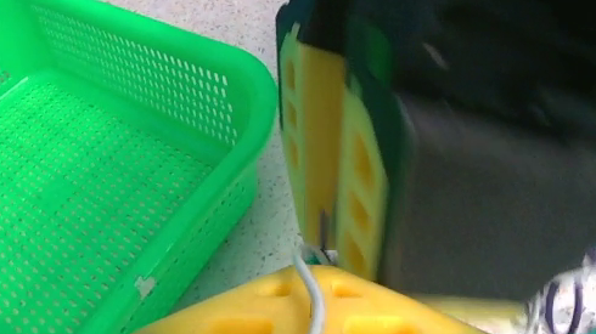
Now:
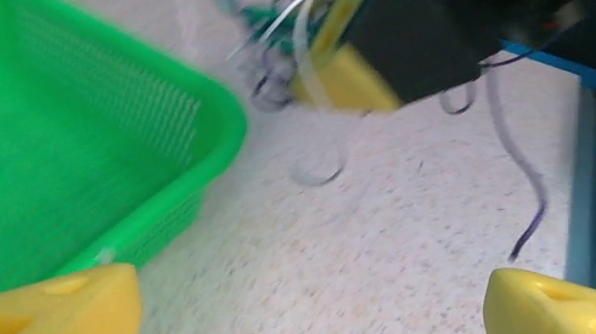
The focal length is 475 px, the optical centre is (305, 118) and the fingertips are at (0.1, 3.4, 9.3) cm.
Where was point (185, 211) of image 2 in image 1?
[241, 190]
